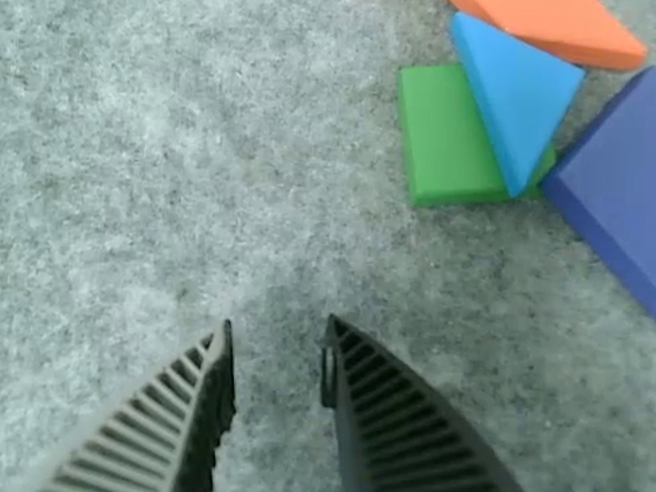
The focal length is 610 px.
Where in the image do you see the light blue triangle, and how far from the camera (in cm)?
[514,84], 14.1 cm

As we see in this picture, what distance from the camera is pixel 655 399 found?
0.14 m

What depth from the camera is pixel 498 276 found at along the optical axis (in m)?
0.15

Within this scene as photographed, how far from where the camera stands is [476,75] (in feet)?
0.47

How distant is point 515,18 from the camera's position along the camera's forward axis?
150mm

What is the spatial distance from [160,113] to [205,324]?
5.8 cm

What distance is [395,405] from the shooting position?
0.10m

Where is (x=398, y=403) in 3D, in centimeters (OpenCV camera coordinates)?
(1.2, 2.7, 10.5)

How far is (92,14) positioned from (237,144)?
0.06 meters

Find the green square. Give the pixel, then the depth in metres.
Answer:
(436,143), 0.145 metres

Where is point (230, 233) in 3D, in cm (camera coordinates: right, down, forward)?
(-2.4, -0.3, 15.0)

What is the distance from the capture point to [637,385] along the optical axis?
142mm

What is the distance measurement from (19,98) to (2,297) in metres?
0.05

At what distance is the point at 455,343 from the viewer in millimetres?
143

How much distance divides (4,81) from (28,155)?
0.02 meters

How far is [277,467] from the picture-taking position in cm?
13.6
